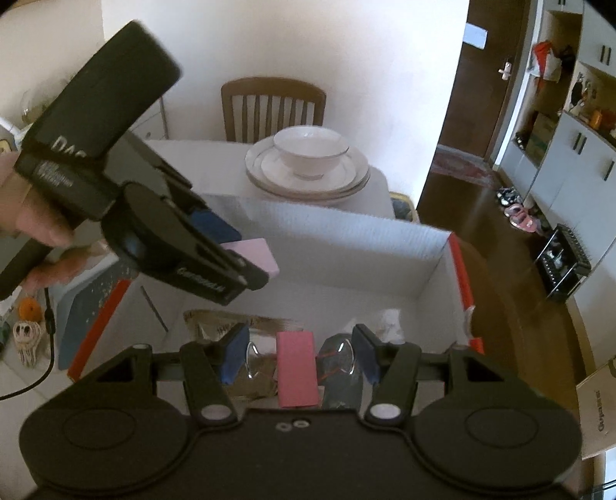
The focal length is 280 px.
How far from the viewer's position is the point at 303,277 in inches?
12.94

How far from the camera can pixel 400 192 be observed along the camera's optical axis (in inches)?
50.84

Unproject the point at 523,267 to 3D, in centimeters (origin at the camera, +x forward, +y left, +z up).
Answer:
(144.5, -142.7, -3.6)

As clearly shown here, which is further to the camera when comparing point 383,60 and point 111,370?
point 383,60

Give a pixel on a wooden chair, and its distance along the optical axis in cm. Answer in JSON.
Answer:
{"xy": [273, 107], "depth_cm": 106.6}

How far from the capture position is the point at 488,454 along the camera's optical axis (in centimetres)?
3.5

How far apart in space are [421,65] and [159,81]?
114.3 cm

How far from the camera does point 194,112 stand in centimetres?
115.6

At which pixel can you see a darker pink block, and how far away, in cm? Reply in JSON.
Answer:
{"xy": [297, 369], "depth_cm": 15.8}

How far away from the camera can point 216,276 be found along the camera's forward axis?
0.139 meters

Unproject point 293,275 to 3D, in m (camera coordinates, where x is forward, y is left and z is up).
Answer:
(0.330, 0.009, -0.016)

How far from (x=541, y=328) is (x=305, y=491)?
174.4 cm

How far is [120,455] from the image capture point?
1.38 inches

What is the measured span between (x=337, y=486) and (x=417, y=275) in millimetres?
286

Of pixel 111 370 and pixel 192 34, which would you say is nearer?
pixel 111 370

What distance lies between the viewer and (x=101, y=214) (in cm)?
9.8

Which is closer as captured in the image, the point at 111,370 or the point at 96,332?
the point at 111,370

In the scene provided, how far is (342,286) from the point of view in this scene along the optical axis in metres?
0.328

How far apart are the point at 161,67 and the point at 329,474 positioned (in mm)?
123
